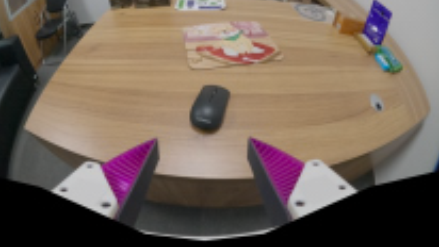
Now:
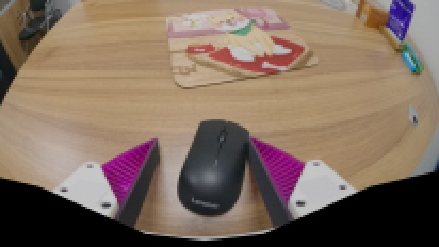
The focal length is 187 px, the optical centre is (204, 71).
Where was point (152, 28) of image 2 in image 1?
[172, 34]
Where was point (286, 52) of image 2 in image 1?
[260, 51]
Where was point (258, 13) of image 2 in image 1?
[246, 25]
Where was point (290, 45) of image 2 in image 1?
[265, 47]
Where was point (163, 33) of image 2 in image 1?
[180, 37]
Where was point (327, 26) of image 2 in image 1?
[299, 34]
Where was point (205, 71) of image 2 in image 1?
[207, 61]
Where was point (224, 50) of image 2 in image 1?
[220, 49]
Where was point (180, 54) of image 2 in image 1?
[192, 51]
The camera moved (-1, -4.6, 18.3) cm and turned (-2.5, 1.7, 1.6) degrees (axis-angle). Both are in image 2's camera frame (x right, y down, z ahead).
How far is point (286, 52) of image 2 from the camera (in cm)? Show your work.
Match in image 1: (260, 51)
Lens distortion: too large to triangulate
Depth by eye ≈ 31.2 cm
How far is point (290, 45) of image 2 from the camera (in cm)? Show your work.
Match in image 1: (265, 47)
Lens distortion: too large to triangulate
Depth by eye ≈ 32.5 cm
